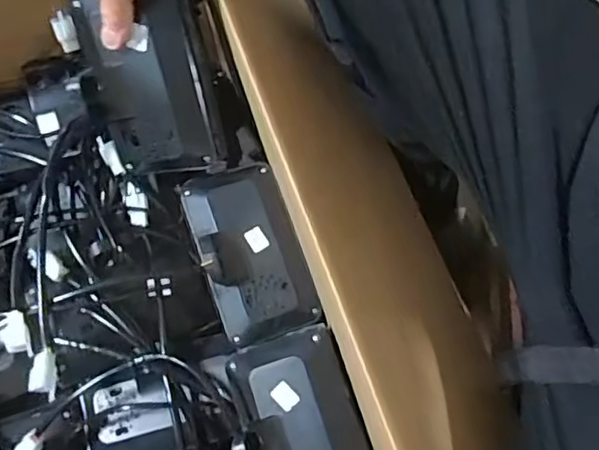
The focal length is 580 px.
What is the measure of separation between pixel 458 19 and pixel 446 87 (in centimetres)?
5.5

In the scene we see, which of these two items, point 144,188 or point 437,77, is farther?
point 144,188

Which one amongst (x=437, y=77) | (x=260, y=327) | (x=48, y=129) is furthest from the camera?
(x=48, y=129)

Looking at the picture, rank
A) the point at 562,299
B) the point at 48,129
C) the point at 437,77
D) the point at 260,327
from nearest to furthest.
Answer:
the point at 562,299 → the point at 437,77 → the point at 260,327 → the point at 48,129

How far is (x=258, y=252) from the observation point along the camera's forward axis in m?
0.537

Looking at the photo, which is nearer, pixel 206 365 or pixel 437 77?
pixel 437 77

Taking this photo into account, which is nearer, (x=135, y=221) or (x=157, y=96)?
(x=157, y=96)

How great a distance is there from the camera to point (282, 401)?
48.4 cm

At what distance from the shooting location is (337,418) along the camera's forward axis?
2.307 feet

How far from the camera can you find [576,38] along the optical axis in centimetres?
47.2

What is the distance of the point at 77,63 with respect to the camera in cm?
60.7

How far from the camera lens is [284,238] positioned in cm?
55.9

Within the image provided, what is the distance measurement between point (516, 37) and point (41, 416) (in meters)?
0.528

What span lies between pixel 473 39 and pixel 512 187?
12.6 cm

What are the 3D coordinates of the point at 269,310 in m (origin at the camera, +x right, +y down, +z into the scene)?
(-0.027, 0.077, 0.530)

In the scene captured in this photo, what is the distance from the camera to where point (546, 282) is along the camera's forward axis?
0.437 meters

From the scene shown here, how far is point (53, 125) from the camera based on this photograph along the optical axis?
578 mm

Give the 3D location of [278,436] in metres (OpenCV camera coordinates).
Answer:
(-0.017, 0.174, 0.484)

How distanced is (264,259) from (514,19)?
0.298 metres

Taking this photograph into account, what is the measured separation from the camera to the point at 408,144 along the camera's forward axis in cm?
60.7

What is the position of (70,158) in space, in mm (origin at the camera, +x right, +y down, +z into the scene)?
(-217, -64, 567)

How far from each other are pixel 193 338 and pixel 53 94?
0.917 feet
